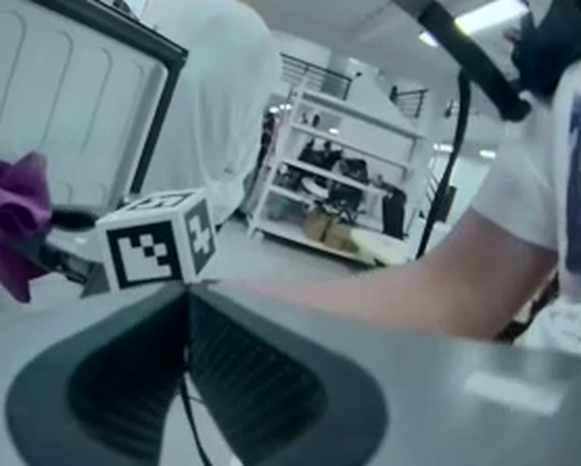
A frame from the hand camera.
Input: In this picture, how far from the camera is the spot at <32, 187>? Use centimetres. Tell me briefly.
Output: Maybe 21 cm.
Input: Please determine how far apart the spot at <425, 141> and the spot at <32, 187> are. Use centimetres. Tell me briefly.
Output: The distance is about 440 cm.
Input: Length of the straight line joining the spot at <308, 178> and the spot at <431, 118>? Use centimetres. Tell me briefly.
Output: About 182 cm, straight-line.
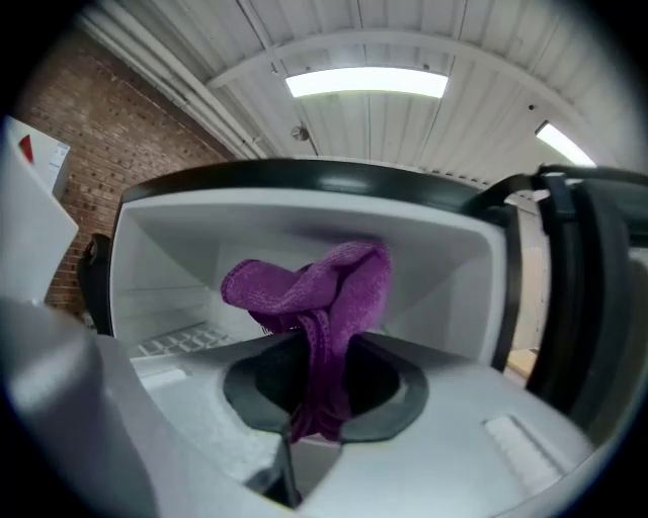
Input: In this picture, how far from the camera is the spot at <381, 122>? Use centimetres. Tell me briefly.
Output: Maybe 124 cm.
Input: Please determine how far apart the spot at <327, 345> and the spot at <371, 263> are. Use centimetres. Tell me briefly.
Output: The distance is about 6 cm.
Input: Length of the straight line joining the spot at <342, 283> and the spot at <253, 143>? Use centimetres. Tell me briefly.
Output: About 199 cm, straight-line.
